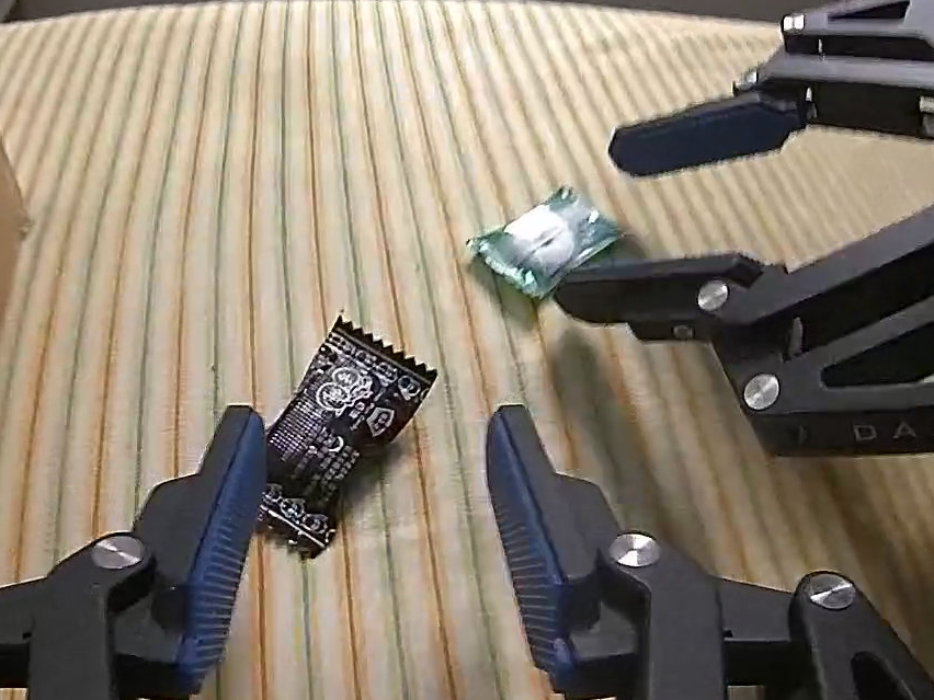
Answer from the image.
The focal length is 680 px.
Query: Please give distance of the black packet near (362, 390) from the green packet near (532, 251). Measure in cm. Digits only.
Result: 6.6
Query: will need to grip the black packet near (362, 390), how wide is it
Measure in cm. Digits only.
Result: 2.1
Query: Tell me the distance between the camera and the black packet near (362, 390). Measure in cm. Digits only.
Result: 15.3
